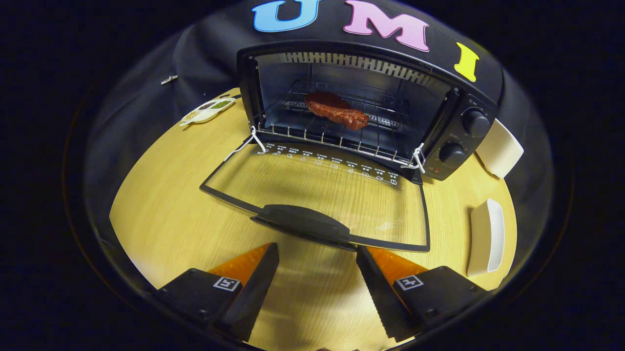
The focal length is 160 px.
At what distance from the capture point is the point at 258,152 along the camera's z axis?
0.24 meters

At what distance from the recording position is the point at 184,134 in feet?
0.97

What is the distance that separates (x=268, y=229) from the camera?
16.5 centimetres

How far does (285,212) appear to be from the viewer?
5.73 inches

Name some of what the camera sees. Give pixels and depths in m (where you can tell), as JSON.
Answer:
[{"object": "white dish", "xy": [485, 236]}, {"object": "toaster oven", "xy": [351, 107]}, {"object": "wire rack", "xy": [342, 139]}, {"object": "dark handle", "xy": [300, 222], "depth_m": 0.142}, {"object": "wooden table", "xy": [161, 214]}]

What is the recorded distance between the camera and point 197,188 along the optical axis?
0.19 m

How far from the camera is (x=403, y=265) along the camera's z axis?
0.293ft

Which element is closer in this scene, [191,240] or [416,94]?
[191,240]

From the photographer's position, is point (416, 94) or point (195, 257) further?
point (416, 94)

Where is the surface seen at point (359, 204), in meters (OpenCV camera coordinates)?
(0.052, 0.032, 0.189)

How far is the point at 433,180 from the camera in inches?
9.07

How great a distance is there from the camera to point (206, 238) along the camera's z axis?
5.88 inches

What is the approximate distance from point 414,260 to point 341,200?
0.426 ft

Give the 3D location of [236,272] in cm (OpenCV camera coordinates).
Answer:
(-5.6, 7.1, 8.3)

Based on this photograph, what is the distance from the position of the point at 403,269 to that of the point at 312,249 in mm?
96

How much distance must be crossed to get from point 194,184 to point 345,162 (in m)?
0.24

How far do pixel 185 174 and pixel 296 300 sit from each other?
27.6 cm

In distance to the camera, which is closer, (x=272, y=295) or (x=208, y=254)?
(x=272, y=295)
